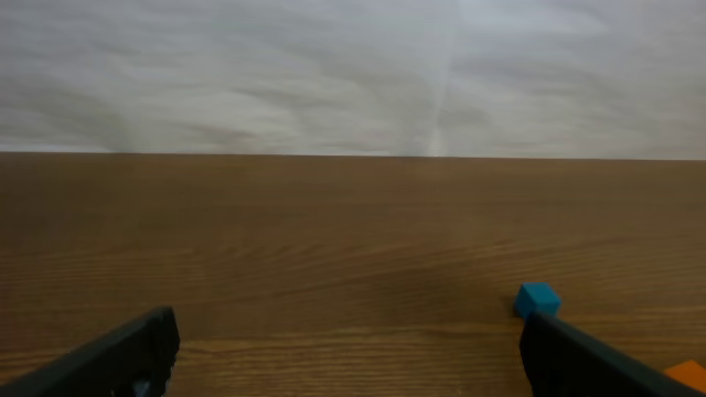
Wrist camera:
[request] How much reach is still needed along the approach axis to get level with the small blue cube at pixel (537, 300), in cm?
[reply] 18.7 cm
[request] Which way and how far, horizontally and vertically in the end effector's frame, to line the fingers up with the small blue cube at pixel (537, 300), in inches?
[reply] Right: 6.4 in; down: 6.0 in
